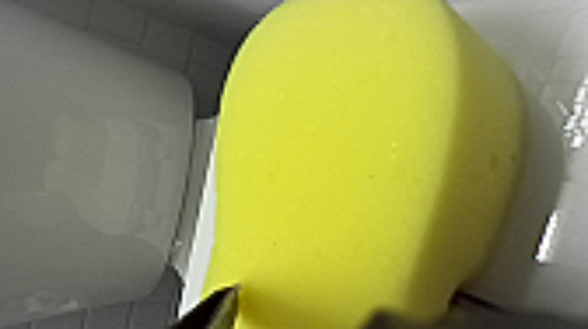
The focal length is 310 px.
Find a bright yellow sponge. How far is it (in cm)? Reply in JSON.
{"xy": [369, 134], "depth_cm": 9.0}
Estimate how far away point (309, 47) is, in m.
0.11
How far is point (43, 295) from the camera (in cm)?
35.6
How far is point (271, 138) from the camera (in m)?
0.12
